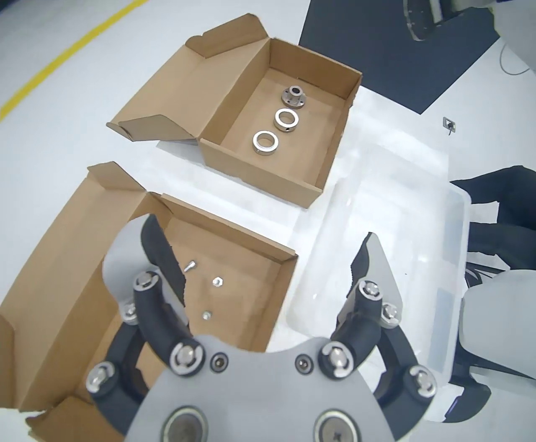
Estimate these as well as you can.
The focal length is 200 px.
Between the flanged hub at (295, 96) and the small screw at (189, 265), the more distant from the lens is the flanged hub.
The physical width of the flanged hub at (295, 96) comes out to 4.6 centimeters.
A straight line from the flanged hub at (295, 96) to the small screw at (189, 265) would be 40.4 centimeters long.
